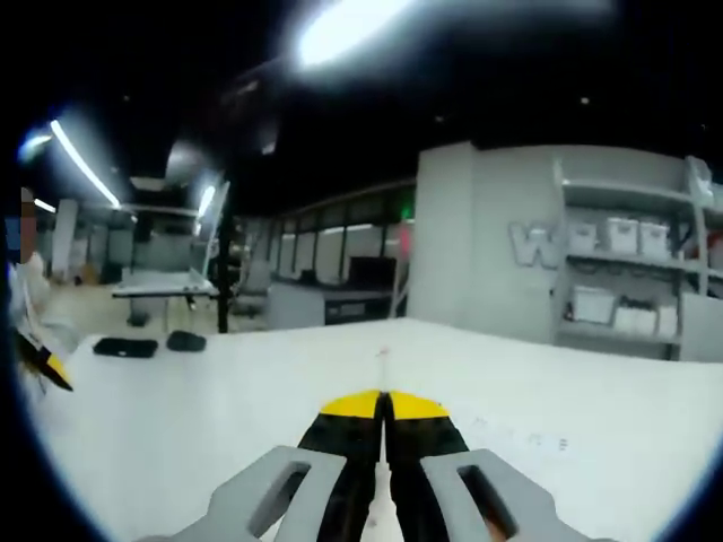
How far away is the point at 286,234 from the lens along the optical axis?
483.6 cm

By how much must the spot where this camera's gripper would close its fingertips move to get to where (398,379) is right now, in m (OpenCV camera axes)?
(0.026, 0.133, 0.298)

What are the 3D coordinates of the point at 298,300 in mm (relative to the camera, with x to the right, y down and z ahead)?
(-800, 201, 2306)

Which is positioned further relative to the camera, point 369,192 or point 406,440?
point 369,192

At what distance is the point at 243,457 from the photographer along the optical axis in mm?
164

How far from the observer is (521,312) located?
1023 mm

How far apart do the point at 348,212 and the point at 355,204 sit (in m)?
0.196

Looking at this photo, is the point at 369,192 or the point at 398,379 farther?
the point at 369,192

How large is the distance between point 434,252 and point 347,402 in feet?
8.666

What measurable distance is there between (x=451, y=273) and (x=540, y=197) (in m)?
1.369

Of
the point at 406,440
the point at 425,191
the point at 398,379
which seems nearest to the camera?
the point at 406,440

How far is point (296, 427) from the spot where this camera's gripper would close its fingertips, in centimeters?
20.5

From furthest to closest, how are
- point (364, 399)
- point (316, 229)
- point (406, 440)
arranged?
point (316, 229), point (364, 399), point (406, 440)

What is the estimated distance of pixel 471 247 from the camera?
7.847 ft

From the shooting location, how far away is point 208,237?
46.0cm

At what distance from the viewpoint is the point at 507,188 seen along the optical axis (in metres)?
2.279

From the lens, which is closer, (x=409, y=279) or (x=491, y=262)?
(x=491, y=262)

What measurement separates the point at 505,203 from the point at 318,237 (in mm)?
3459

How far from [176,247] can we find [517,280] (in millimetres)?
5516

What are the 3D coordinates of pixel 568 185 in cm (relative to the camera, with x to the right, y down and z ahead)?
(153.8, -77.1, 135.9)

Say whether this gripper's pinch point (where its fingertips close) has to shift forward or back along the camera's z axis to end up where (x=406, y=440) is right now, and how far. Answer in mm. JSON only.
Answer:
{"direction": "back", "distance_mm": 61}

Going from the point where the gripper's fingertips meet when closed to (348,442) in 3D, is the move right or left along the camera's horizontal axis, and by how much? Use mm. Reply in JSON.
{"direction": "left", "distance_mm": 21}

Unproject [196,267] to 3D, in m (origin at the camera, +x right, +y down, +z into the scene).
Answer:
(-0.505, -0.039, 0.520)

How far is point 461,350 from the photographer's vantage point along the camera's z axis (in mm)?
636

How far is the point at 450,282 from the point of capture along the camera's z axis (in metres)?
2.515

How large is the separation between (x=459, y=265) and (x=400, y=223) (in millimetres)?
1433

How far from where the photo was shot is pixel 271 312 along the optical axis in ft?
8.637
